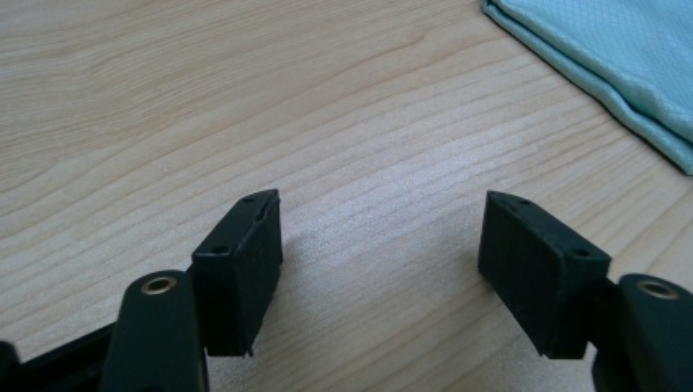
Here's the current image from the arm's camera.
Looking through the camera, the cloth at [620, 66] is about 14.8cm away.
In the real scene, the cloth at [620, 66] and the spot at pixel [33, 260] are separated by 22.7cm, point to point.
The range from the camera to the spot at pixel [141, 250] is 10.8cm.
